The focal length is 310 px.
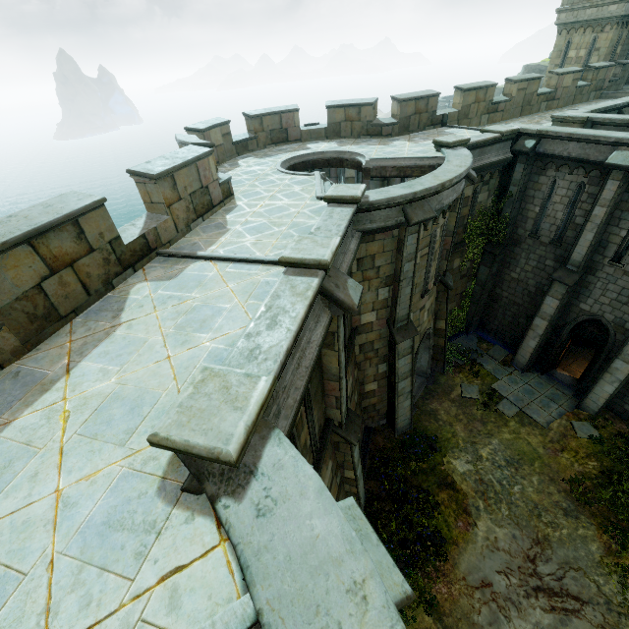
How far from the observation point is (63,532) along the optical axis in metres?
2.68

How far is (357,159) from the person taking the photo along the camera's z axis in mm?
12539

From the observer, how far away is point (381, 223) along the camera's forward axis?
336 inches

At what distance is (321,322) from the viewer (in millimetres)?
5703

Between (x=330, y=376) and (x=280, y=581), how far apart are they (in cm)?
507

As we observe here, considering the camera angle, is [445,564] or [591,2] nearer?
[445,564]

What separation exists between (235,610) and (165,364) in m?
2.83

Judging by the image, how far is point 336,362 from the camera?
686cm

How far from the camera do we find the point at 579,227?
1270 centimetres

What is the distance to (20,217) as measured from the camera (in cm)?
459

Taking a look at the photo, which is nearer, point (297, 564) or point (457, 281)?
point (297, 564)

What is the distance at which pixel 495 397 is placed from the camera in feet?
49.7

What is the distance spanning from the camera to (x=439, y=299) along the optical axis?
14031 mm

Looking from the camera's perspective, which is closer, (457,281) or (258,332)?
(258,332)

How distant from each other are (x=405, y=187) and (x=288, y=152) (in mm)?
7374

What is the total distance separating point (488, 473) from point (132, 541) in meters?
13.6

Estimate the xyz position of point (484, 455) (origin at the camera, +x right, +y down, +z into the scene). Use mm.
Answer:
(7025, 5844, 13031)

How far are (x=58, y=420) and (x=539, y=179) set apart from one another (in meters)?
17.3

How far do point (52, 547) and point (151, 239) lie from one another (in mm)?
5406

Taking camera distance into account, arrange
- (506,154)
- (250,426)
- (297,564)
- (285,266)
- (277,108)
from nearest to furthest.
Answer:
(297,564) → (250,426) → (285,266) → (506,154) → (277,108)

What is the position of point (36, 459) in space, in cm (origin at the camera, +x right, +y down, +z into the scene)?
(-285, 149, 323)

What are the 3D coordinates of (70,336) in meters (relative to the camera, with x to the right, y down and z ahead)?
(-3.73, 0.34, 4.80)

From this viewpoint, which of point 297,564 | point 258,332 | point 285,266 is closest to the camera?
point 297,564
